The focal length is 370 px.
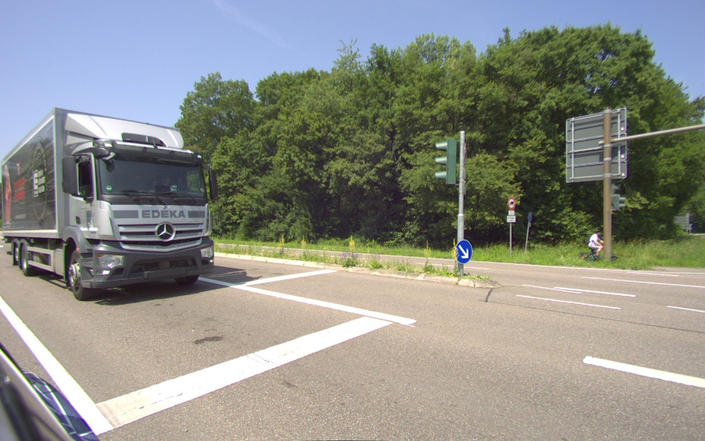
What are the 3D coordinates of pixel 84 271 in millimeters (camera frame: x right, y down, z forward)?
(-4997, 967, 6977)

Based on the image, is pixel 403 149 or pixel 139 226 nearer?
pixel 139 226

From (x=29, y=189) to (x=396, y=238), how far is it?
77.4 feet

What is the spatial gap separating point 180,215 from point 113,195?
129 cm

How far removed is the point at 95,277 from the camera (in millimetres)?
6773

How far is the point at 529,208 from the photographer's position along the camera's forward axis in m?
26.3

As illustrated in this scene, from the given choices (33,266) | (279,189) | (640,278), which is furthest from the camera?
(279,189)

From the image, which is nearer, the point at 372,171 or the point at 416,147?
the point at 372,171

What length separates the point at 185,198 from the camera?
799cm

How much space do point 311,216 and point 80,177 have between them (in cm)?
2594

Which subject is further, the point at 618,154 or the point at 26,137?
the point at 618,154

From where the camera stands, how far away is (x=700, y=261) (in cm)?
1679

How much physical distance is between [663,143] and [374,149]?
23.7 m

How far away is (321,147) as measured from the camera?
31717 millimetres

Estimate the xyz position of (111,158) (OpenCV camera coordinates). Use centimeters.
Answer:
(-461, -116, 716)

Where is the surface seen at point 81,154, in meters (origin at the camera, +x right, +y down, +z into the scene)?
(-5.21, -1.24, 7.20)

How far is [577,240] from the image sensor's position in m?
25.2

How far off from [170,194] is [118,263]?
1.66m

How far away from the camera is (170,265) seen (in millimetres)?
7682

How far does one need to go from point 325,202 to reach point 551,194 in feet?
60.8

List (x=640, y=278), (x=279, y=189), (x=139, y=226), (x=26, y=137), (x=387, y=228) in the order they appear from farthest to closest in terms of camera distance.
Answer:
(x=279, y=189) > (x=387, y=228) > (x=640, y=278) > (x=26, y=137) > (x=139, y=226)

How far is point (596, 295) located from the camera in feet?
25.6

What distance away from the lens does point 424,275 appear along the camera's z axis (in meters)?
9.21
